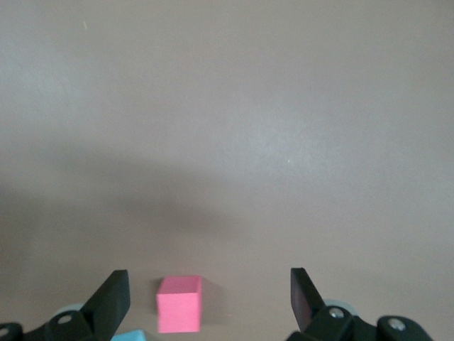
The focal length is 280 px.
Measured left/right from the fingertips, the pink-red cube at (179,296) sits 59 millimetres to the left.
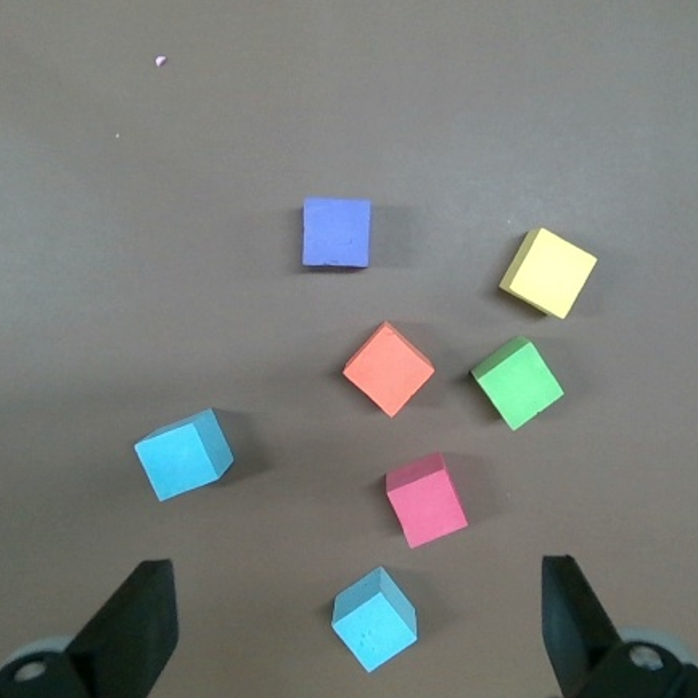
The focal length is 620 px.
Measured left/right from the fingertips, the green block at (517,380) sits 119 millimetres to the right.
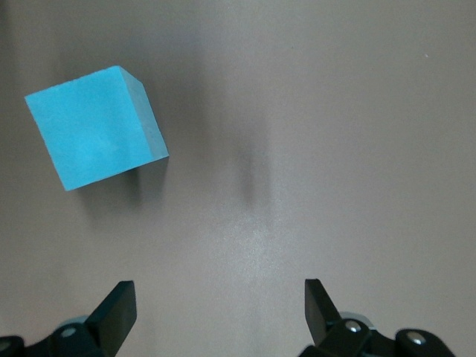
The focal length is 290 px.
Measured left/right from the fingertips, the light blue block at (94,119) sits 77 millimetres to the left.
